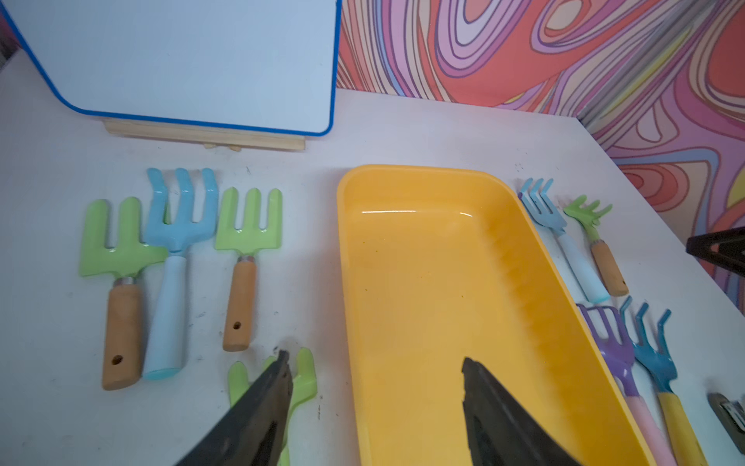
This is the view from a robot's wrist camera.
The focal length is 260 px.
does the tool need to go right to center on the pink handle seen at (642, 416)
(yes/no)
Yes.
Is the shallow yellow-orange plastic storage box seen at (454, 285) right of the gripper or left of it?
Right.
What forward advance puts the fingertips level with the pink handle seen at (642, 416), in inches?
4.5 in.
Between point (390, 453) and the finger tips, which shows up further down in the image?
Point (390, 453).
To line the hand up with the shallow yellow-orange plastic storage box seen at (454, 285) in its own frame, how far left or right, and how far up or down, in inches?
4.2 in to the right and 5.0 in down.
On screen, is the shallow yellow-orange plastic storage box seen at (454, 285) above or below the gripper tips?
Above.
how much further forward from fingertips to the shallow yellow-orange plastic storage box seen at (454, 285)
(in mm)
209 mm.
